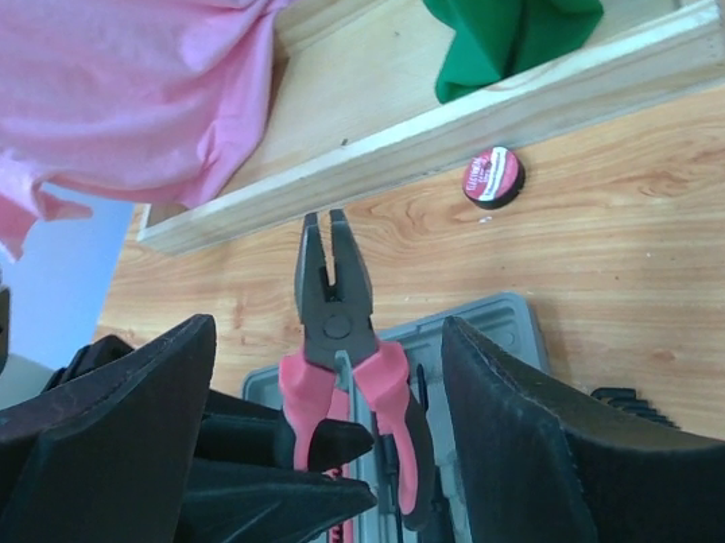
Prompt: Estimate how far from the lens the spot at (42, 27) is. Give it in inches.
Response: 18 inches.

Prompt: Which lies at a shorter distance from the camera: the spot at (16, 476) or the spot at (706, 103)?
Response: The spot at (16, 476).

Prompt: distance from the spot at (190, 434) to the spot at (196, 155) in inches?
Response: 20 inches.

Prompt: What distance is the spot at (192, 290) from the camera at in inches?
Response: 23 inches.

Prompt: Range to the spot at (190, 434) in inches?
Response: 5 inches.

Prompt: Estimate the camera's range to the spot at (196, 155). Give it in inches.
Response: 23 inches.

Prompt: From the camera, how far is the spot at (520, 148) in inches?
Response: 15 inches.

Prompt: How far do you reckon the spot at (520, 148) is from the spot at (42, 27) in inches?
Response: 17 inches.

